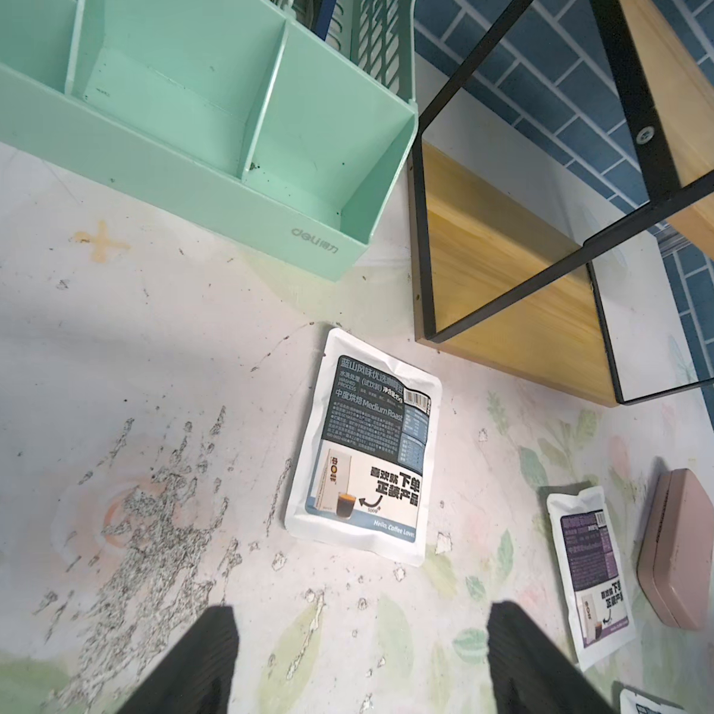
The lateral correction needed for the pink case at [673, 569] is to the right.
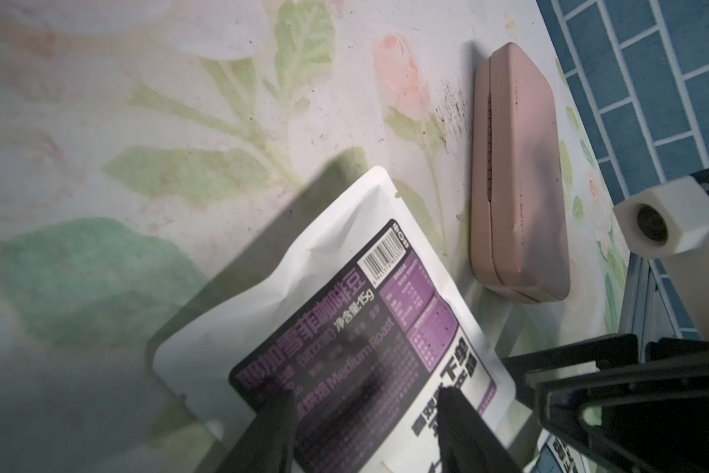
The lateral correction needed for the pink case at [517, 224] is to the right.
